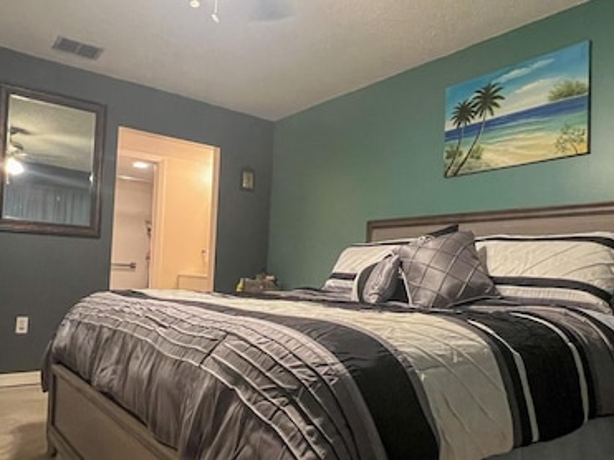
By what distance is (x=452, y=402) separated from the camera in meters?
1.03

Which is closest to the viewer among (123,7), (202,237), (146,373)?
(146,373)

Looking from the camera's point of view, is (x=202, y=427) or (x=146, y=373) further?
(x=146, y=373)

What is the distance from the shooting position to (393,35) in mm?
3172

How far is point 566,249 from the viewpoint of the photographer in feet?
7.03

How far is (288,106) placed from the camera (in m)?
4.63

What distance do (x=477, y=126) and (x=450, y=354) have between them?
2.35 meters

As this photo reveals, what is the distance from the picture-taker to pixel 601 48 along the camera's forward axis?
2.62 meters

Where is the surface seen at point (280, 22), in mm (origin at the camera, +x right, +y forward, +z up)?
(-159, 3049, 1250)

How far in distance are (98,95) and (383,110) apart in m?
2.27

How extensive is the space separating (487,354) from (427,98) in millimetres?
2668

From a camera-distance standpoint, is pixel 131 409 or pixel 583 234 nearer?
pixel 131 409

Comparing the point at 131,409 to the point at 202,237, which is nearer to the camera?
the point at 131,409

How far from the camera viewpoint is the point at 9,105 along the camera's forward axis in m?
3.60

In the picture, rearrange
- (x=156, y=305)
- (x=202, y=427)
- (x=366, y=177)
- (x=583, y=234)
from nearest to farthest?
(x=202, y=427), (x=156, y=305), (x=583, y=234), (x=366, y=177)

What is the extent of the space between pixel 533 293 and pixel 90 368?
1.81 meters

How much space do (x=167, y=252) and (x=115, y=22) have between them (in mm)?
3228

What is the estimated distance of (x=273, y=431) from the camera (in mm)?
858

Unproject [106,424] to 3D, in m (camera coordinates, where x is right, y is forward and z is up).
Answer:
(-0.66, 1.58, -0.65)

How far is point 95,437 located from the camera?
1684mm

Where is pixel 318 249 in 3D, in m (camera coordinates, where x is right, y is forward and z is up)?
(0.10, 4.30, -0.18)

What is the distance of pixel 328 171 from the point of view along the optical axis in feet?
14.1

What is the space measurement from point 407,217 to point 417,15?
4.21 ft
